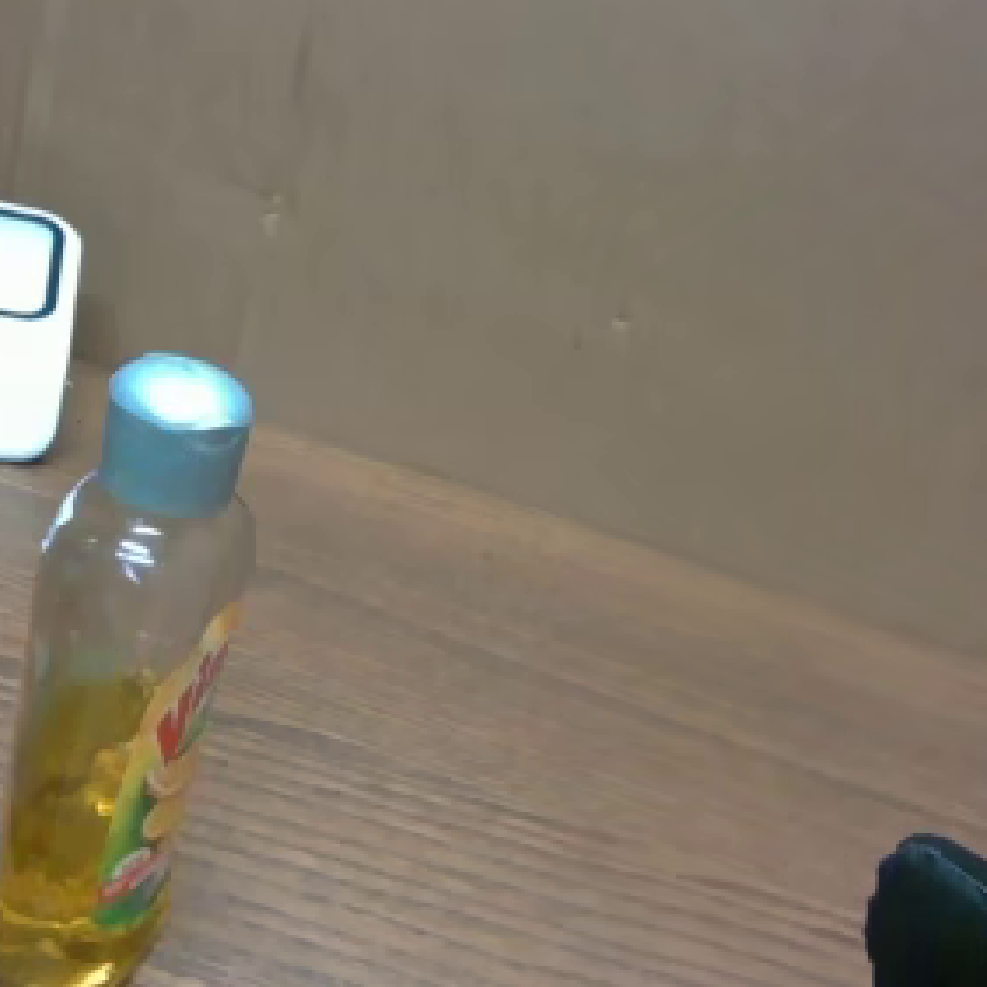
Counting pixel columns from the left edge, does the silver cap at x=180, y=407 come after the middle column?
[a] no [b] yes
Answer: a
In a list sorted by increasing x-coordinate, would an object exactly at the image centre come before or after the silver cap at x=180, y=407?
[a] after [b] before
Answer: a
